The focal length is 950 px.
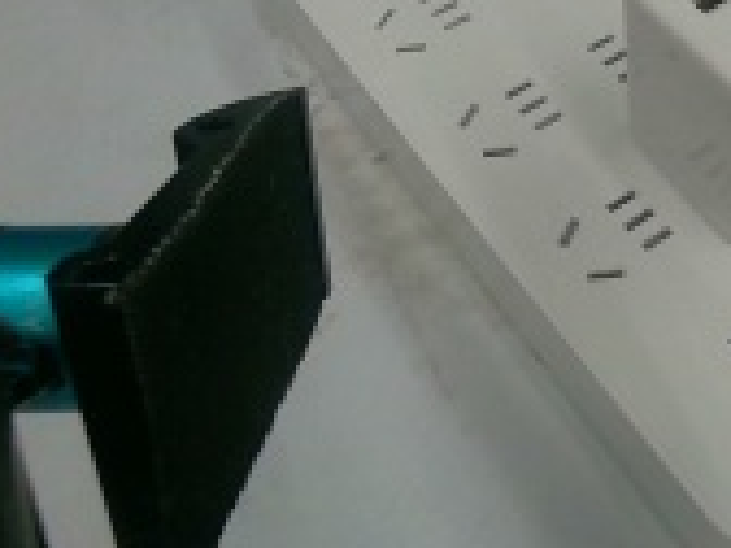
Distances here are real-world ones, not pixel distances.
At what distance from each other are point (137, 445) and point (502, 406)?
14.7 centimetres

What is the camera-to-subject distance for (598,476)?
206mm

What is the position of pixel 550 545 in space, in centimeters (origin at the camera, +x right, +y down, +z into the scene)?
(3.9, 5.8, 20.1)

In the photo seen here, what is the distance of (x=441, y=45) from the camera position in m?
0.242

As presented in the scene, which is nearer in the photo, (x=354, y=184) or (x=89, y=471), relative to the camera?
(x=89, y=471)

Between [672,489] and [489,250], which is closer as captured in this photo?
[672,489]

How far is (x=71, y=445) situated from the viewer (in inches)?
9.52

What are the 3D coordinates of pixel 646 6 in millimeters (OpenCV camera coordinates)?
(53, -51, 171)

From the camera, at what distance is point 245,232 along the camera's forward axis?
0.321 ft

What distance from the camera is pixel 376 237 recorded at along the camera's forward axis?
0.827 ft

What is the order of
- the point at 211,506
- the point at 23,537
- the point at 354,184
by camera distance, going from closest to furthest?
the point at 23,537 < the point at 211,506 < the point at 354,184

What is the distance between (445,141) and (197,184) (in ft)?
0.459

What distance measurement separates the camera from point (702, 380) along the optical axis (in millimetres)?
180

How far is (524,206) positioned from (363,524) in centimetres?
7.7

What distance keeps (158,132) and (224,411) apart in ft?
0.681

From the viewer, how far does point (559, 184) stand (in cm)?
21.2

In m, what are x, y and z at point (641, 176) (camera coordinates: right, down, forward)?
(0.063, -0.022, 0.207)

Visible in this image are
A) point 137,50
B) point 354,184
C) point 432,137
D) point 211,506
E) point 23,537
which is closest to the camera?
point 23,537

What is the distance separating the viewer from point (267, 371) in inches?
4.02

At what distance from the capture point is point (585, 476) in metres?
0.207

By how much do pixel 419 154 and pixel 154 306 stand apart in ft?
0.492

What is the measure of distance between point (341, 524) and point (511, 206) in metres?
0.078
